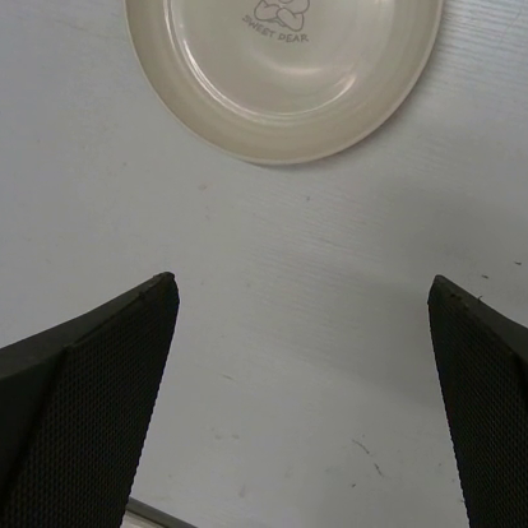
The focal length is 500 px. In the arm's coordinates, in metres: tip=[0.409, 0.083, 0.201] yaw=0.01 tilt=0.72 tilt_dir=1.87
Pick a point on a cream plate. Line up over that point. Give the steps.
Cream plate: pixel (285, 31)
Where the gripper would land: (384, 197)
Error right in the picture ≈ -0.066 m
Error up in the picture ≈ 0.105 m
Picture right, in the arm's axes = (cos(yaw), sin(yaw)) = (cos(0.01), sin(0.01)) = (1.000, 0.010)
Picture up, in the arm's axes = (-sin(yaw), cos(yaw)) = (-0.010, 1.000)
Move = error right * picture right + error up * picture up = -0.066 * (1.000, 0.010) + 0.105 * (-0.010, 1.000) = (-0.067, 0.104) m
New position = tip + move = (0.409, 0.083) + (-0.067, 0.104) = (0.342, 0.187) m
Length of the move = sqrt((-0.067)^2 + 0.104^2) = 0.124 m
Lined up before moving (within 0.02 m)? 0.124 >= 0.02, so no
